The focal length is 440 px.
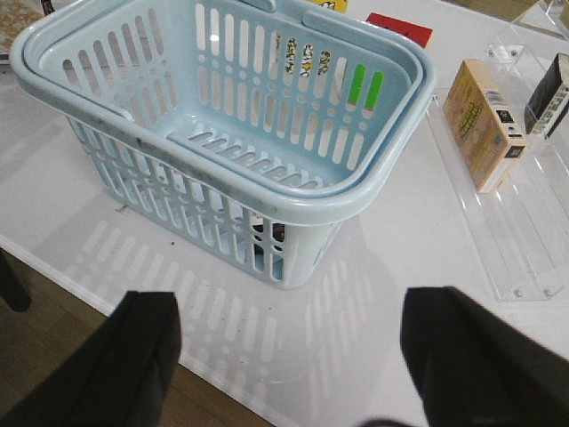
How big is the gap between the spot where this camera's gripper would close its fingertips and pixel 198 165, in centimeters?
18.8

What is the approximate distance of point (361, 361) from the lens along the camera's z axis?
402mm

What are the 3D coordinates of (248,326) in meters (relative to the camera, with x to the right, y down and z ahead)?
(-0.032, 0.117, 0.415)

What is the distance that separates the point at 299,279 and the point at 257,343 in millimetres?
70

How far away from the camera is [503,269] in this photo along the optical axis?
471 mm

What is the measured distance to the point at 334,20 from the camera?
40.9 centimetres

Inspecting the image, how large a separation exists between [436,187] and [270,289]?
24.8cm

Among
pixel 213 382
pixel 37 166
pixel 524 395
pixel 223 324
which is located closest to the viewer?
pixel 524 395

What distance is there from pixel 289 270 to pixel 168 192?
0.422 ft

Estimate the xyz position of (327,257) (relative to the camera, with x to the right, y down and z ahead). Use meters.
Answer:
(0.049, 0.058, 0.466)

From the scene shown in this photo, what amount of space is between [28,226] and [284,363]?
0.993 ft

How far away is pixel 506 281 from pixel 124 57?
1.497ft

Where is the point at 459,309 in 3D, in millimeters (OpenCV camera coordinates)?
(38, 23, 95)

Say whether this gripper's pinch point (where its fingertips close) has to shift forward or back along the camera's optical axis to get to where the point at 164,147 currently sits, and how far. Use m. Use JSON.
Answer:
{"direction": "forward", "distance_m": 0.177}

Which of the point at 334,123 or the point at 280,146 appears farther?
the point at 280,146

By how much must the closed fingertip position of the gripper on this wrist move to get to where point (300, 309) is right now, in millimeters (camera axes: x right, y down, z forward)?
(16, 72, 312)

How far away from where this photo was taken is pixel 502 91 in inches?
20.71

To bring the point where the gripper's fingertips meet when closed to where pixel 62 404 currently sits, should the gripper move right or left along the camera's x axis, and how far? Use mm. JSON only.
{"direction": "left", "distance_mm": 36}

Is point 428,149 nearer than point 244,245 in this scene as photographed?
No

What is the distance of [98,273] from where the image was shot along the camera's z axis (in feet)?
1.438

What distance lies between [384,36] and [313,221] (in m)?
0.212

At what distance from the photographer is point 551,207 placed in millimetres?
530

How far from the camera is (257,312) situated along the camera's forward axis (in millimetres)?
424

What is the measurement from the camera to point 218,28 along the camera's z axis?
1.573ft

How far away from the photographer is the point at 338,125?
475mm

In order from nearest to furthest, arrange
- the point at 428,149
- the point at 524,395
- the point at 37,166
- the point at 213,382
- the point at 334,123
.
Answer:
the point at 524,395
the point at 213,382
the point at 334,123
the point at 37,166
the point at 428,149

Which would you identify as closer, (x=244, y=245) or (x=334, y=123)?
(x=244, y=245)
